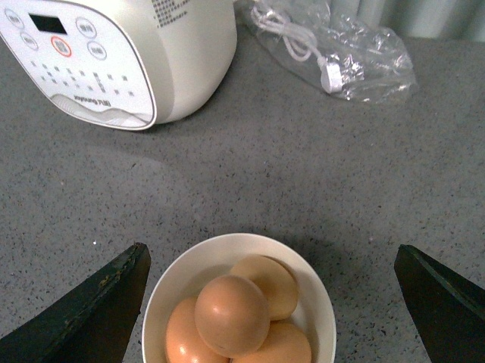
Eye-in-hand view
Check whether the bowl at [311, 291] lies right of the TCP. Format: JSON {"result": true}
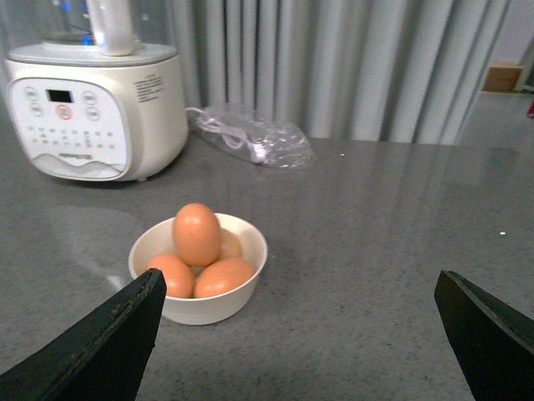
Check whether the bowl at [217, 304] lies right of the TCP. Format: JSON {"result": false}
